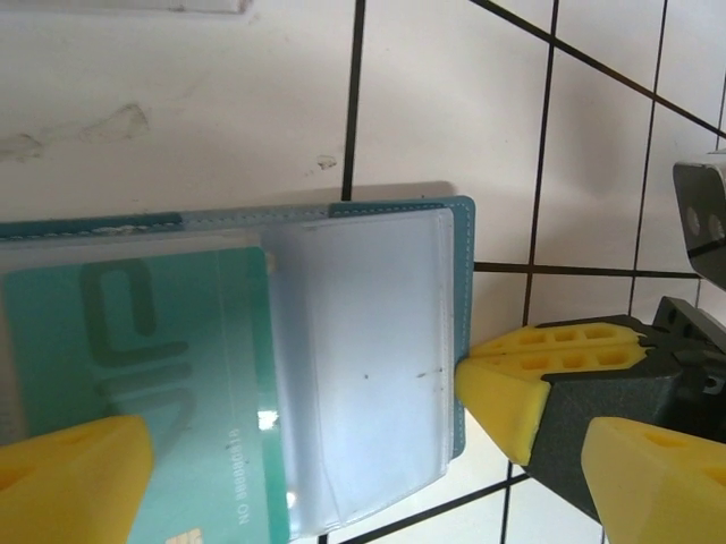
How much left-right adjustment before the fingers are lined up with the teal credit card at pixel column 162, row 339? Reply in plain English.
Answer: It comes to 0.047m to the left.
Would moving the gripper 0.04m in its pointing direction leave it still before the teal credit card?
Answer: Nope
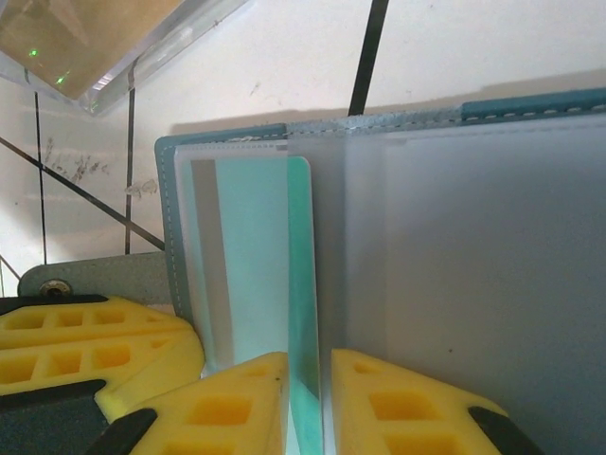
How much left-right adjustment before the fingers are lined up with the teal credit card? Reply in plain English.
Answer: It comes to 0.017m to the left.
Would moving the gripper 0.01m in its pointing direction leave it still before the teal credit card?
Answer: Yep
